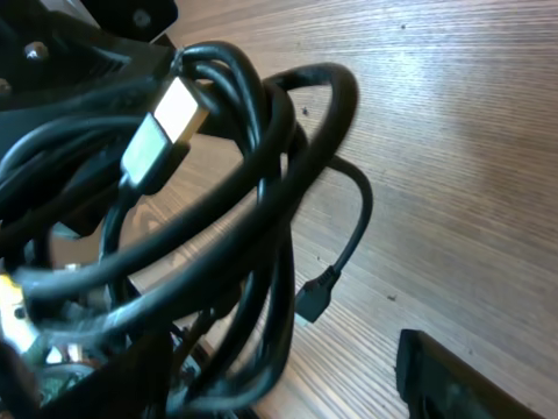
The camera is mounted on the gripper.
How far does the spot at (165, 20) lie from the point of view of this shot?
I'd say 20.0 cm.
Which object, the spot at (73, 49) or the spot at (433, 298), has more distance to the camera?
My answer is the spot at (433, 298).
the spot at (1, 87) further than 6 cm from cam
Return a boolean.
true
Camera-to-spot at (77, 113) range?
11.9 cm.
Please report the distance between the lens and the spot at (329, 227).
Its depth is about 36.8 cm.
For this image, is the spot at (367, 313) less than 61 cm away from the camera? Return a boolean.
true
